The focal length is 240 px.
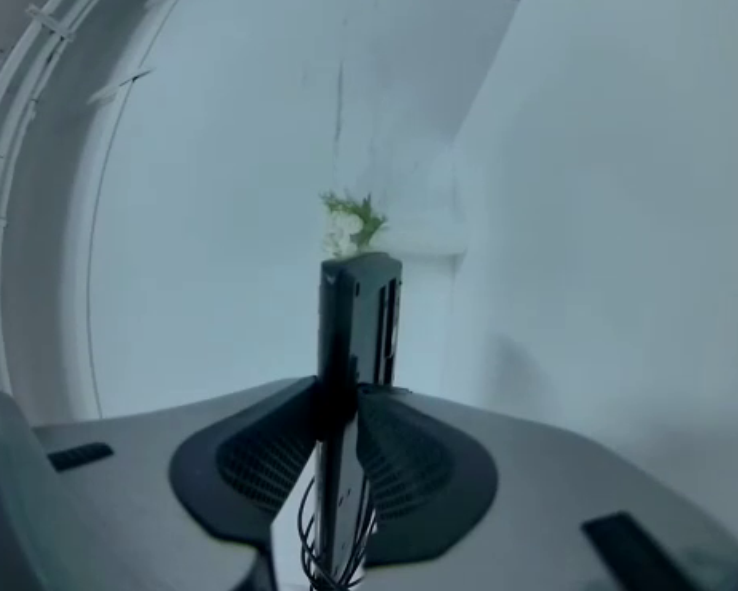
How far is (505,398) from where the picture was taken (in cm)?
32.4

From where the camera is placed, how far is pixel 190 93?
23.05 inches

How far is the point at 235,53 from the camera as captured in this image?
563mm

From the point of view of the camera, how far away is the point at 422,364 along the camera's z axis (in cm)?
62.1

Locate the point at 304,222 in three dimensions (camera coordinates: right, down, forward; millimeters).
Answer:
(-172, -193, 607)

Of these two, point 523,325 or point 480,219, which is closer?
point 523,325

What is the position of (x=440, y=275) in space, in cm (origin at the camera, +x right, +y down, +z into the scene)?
(17.7, -4.7, 59.6)

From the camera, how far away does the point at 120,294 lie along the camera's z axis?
67.1cm

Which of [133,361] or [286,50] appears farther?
[133,361]

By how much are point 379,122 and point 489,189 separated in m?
0.385

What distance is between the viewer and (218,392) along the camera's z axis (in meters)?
0.672

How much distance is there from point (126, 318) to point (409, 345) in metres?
1.036

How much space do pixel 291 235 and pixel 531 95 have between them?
0.586m

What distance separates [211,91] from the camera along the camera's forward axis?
1.910 feet

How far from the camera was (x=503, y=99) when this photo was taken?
11.58 inches

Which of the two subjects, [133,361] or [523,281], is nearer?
[523,281]

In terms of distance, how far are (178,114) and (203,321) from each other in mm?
815

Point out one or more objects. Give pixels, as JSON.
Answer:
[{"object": "keyboard", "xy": [358, 313]}]
